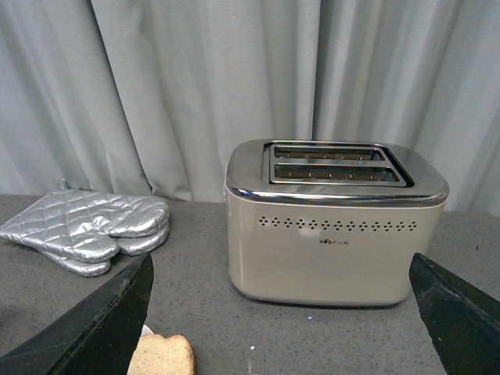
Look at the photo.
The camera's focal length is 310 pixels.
Relative to the beige toaster, is steering to the right a move away from or toward it? toward
A hand reaching in from which edge of the photo is less likely to knock the beige toaster, left or right? left
